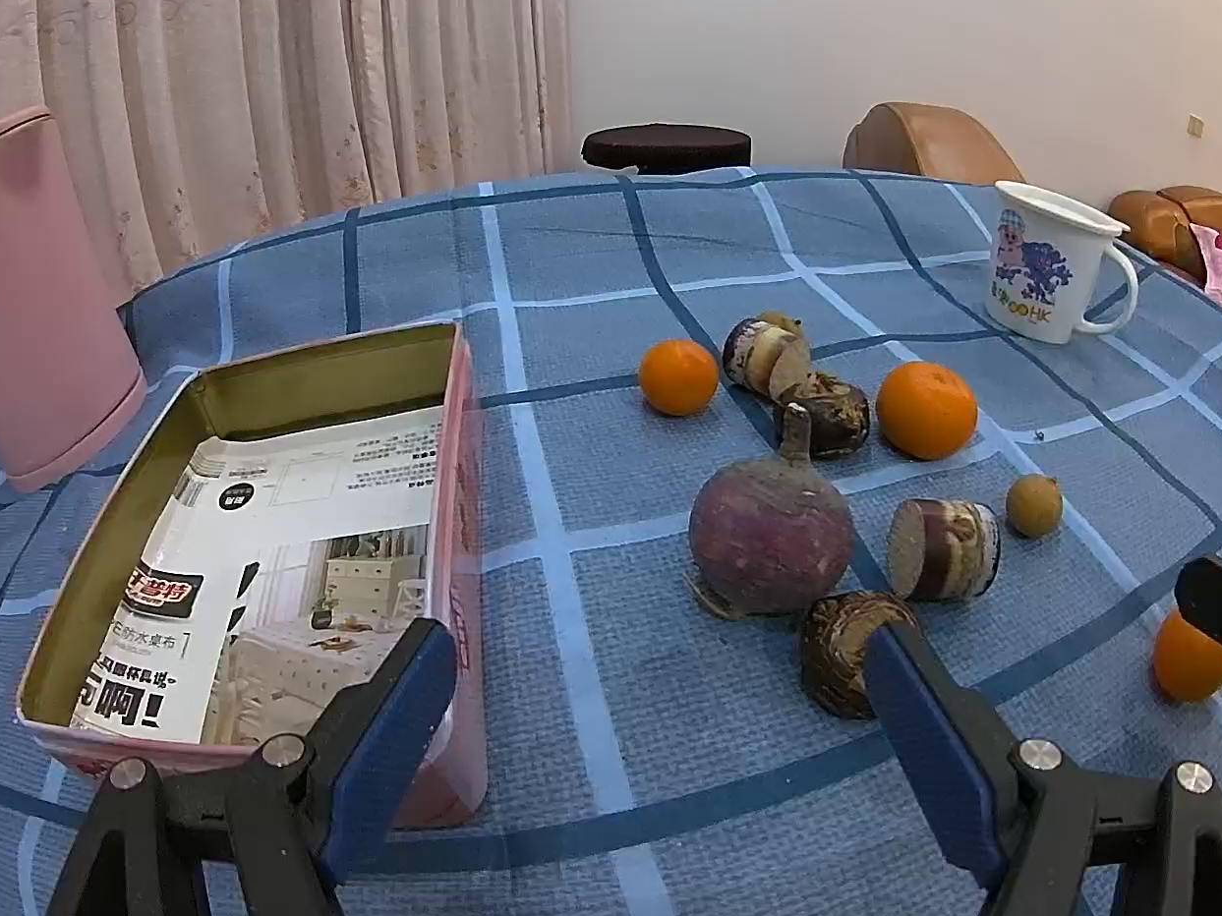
Prompt: What depth does the camera see the small fruit at pixel (675, 370) at? Roughly is fine. Tell me briefly.
Response: Approximately 263mm.

Prompt: Give me the width of the small fruit at pixel (675, 370), please. Roughly is fine. Tell me briefly.
Response: My estimate is 35mm.

Prompt: What's the camera's distance to the white printed mug? Roughly is fine. Tell me briefly.
Response: I'd estimate 313mm.

